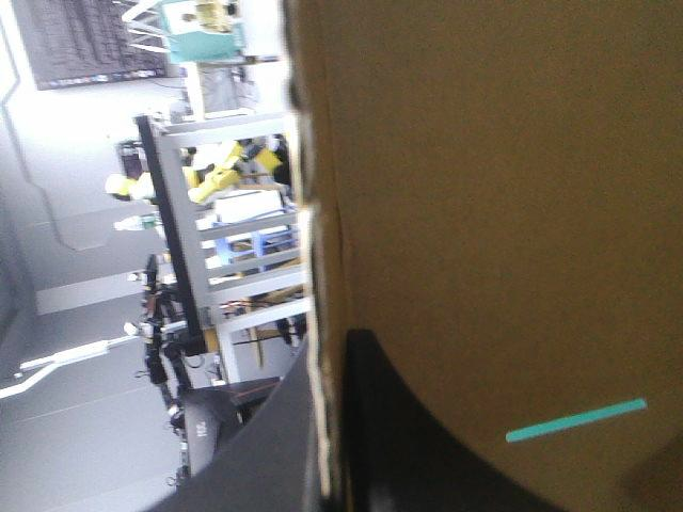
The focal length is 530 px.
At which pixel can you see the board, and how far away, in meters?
(479, 213), 0.166 meters

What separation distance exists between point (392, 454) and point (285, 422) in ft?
0.058

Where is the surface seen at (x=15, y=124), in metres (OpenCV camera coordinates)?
(-2.064, -0.680, 3.425)

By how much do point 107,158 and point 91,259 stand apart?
80.7 centimetres

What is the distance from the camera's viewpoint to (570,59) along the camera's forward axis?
6.39 inches

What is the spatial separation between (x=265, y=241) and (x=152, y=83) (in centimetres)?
165.3

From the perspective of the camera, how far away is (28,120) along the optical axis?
3.434m

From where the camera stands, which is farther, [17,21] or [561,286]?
[17,21]

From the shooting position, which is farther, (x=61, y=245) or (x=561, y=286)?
(x=61, y=245)

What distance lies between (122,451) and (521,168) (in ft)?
10.406

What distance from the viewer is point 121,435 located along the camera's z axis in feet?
9.648

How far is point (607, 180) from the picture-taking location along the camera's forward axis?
0.174 metres

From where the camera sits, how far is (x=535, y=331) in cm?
18.0

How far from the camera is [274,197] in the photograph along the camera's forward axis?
2522 millimetres

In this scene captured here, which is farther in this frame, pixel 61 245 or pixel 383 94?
pixel 61 245

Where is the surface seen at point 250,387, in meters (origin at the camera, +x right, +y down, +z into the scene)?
(-0.233, 0.425, 1.423)

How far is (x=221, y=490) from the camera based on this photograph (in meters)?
0.062

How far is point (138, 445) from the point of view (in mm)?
2871
